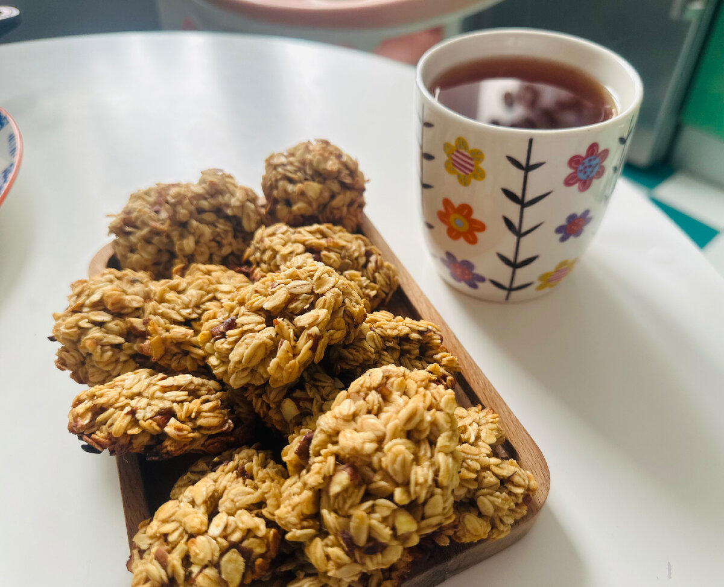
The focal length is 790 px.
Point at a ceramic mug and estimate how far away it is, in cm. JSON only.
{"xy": [517, 172], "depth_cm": 28.6}
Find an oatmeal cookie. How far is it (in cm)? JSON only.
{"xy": [373, 473], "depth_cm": 21.3}
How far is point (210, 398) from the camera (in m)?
0.245
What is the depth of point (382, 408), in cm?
22.0
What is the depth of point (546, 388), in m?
0.311
